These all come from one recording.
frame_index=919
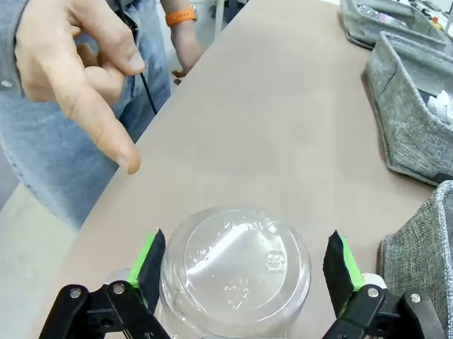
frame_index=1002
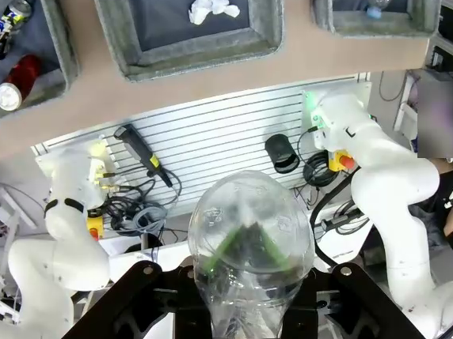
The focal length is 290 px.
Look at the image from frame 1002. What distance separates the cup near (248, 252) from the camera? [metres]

approx. 0.101 m

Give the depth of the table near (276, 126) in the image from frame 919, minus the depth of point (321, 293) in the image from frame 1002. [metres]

0.219 m

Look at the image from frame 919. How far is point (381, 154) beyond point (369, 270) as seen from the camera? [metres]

approx. 0.095 m

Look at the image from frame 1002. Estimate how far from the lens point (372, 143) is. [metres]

approx. 0.650 m

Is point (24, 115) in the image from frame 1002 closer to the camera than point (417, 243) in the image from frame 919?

no

